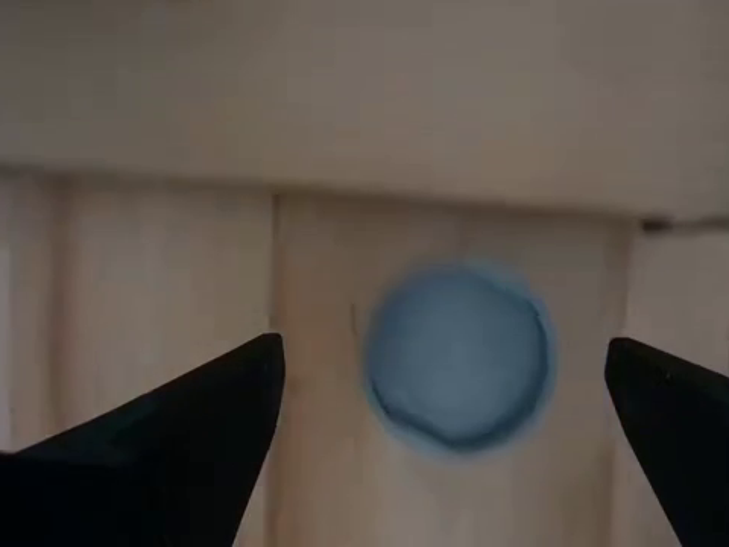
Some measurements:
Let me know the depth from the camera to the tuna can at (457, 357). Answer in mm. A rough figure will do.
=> 167 mm
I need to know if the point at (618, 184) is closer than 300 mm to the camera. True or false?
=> True
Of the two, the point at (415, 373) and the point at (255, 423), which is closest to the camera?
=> The point at (255, 423)
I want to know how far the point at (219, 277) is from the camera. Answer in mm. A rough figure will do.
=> 188 mm
